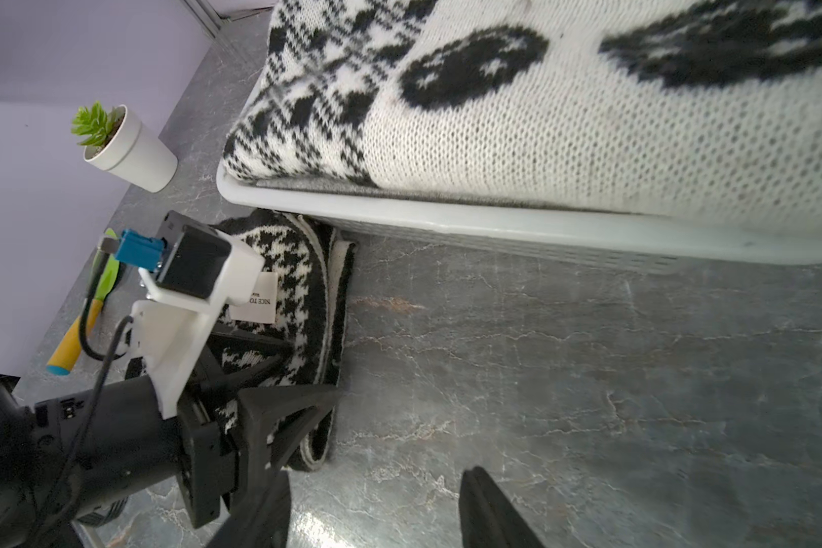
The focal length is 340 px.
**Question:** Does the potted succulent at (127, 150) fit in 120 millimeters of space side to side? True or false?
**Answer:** true

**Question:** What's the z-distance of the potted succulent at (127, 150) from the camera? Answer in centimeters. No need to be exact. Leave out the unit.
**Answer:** 46

